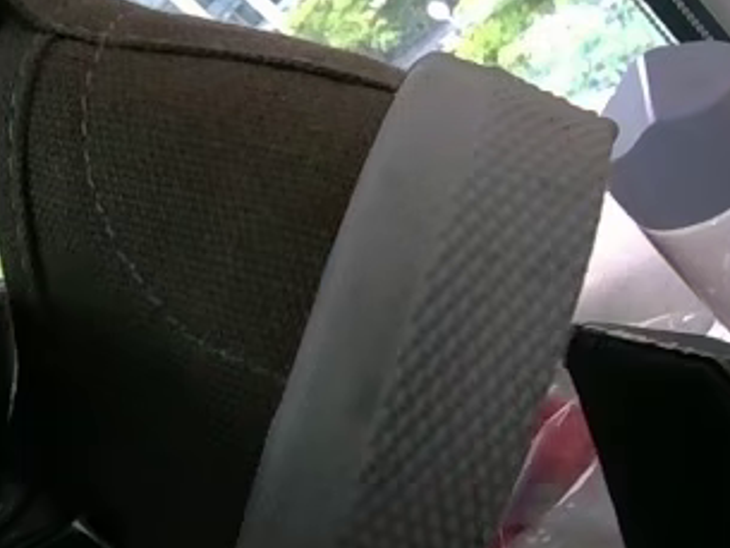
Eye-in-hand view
What's the distance to the point at 376,479 from the camera position?
=> 7.4 centimetres, roughly.
The small dark grey canvas shoe @ 195,266 is how far from the camera?
=> Estimated at 8.9 centimetres.
Along the viewing direction, how far away is the point at 178,70?
=> Estimated at 9.4 centimetres.
Please give distance of the point at 369,266 from the small dark grey canvas shoe @ 195,266.
=> Approximately 1.9 centimetres.
Please estimate how far the point at 637,527 lies from the point at 178,70.
=> I'd say 6.4 centimetres.
